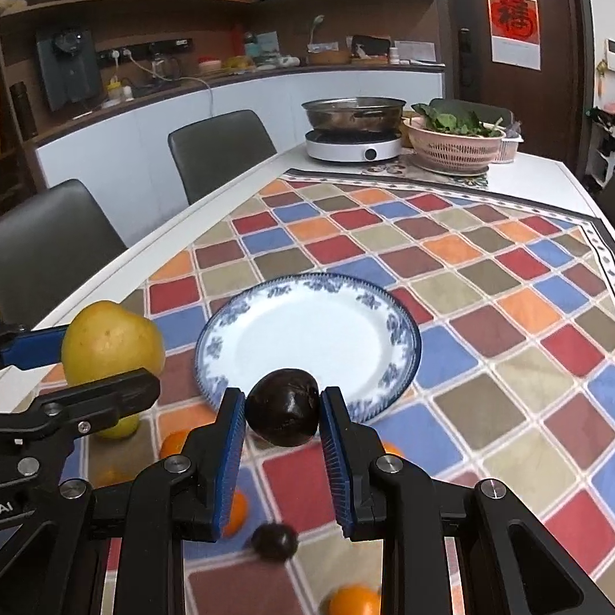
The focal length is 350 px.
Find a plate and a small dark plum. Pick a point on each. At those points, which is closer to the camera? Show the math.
Plate: at (341, 328), depth: about 35.0 cm
Small dark plum: at (281, 405), depth: about 11.1 cm
Comparison: 11.1 < 35.0
Answer: small dark plum
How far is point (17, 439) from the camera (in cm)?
8.1
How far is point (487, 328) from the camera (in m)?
0.324
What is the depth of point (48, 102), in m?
0.963
